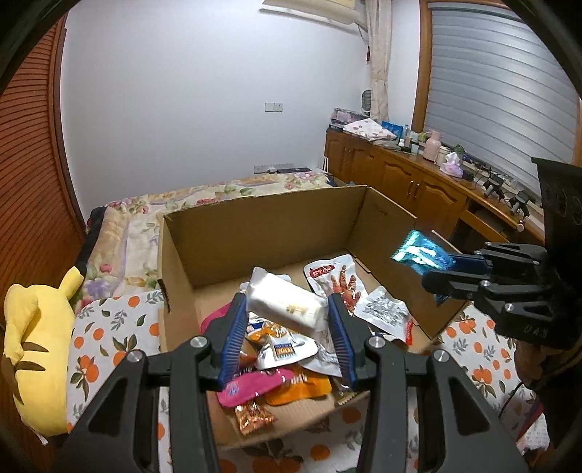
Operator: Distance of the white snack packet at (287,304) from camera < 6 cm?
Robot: No
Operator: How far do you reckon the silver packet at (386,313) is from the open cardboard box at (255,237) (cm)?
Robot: About 19.8 cm
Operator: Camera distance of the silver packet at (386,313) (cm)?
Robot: About 25.1 cm
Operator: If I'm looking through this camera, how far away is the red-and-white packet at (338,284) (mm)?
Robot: About 298 mm
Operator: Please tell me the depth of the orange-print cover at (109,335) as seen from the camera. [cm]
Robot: About 20.8 cm
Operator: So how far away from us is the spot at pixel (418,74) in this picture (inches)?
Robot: About 48.2 in
